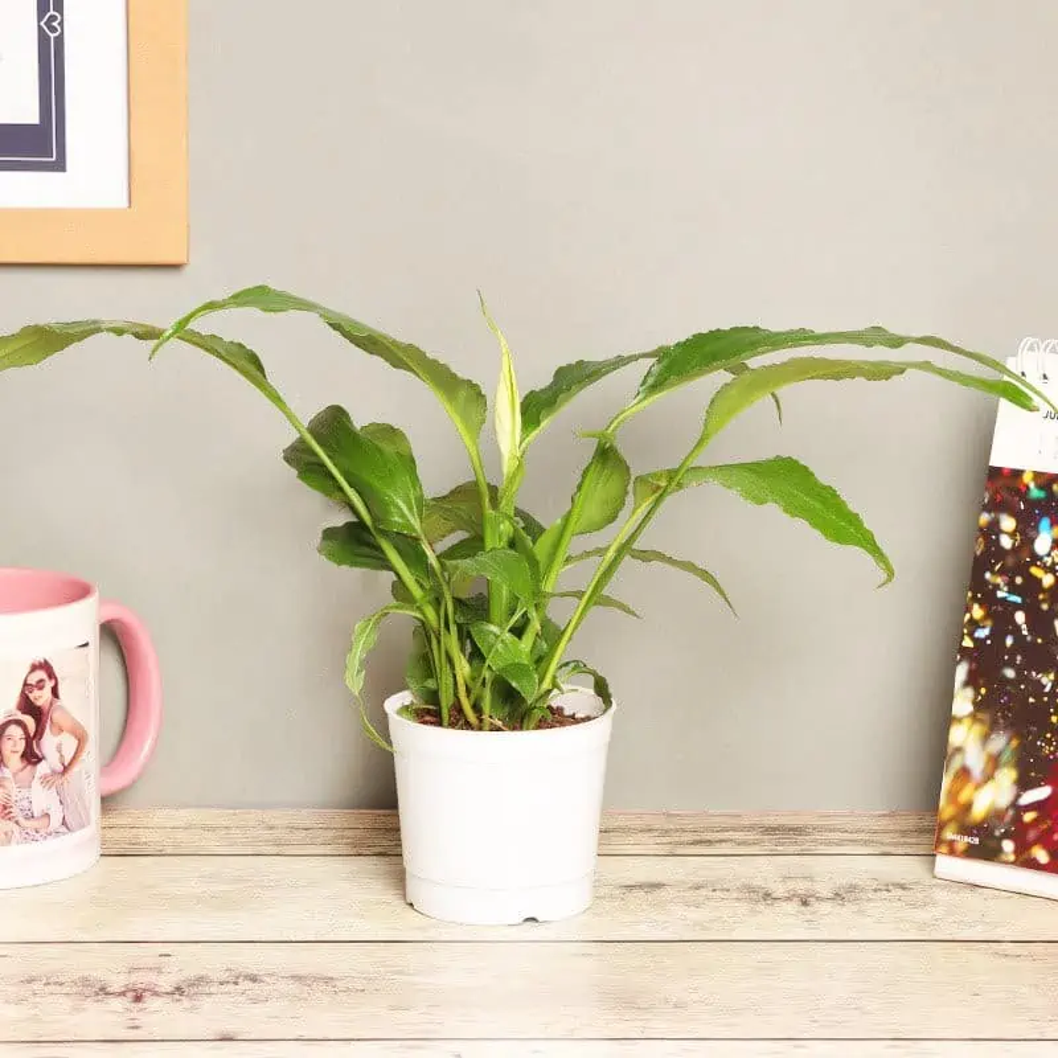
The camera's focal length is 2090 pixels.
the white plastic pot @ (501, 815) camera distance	90.3 cm.
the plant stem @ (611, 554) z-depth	93.5 cm.
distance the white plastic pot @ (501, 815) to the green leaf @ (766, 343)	23.3 cm.
